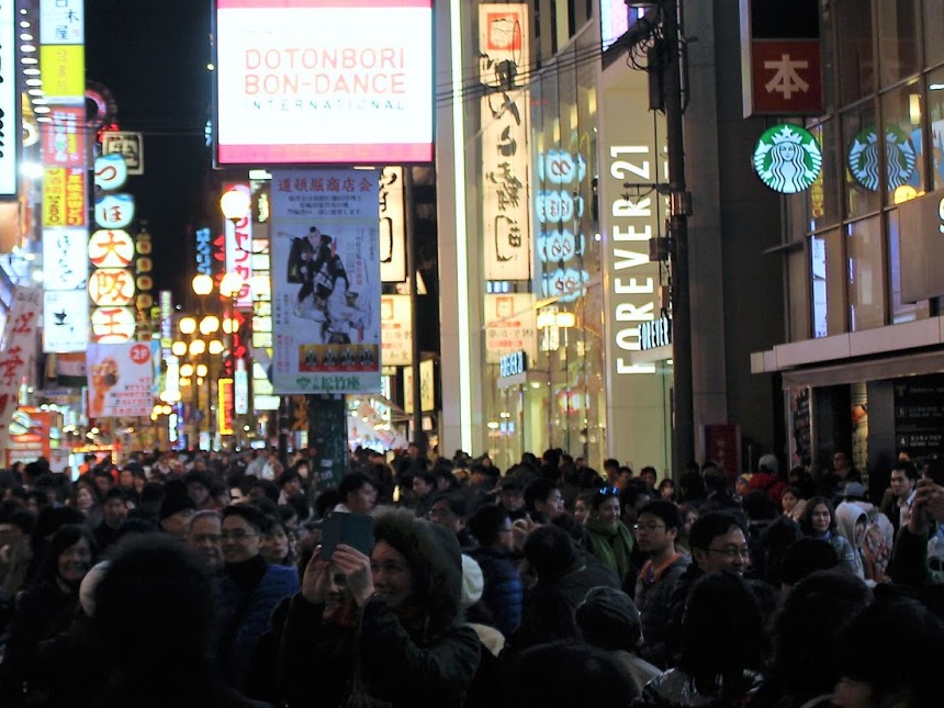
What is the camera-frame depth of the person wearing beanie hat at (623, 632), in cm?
643.4
